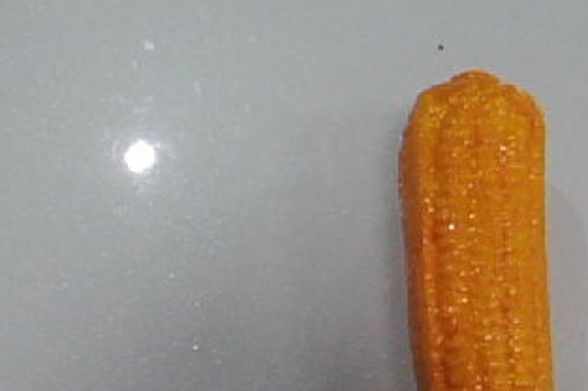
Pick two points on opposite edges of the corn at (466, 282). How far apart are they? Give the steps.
Real size ≈ 4.0 cm
Edge pixels: (408, 284), (545, 280)
Size in the image = sqrt((545 - 408)^2 + (284 - 280)^2) = 137 px
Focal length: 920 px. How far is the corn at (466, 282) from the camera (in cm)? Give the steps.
Depth = focal length * real size / size in the image = 920 * 4.0 / 137 = 26.9 cm
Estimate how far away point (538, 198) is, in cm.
28.1
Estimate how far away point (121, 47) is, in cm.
36.3
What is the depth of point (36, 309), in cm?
32.2
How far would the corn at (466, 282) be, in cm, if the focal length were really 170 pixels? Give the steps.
Depth = focal length * real size / size in the image = 170 * 4.0 / 137 = 5.0 cm
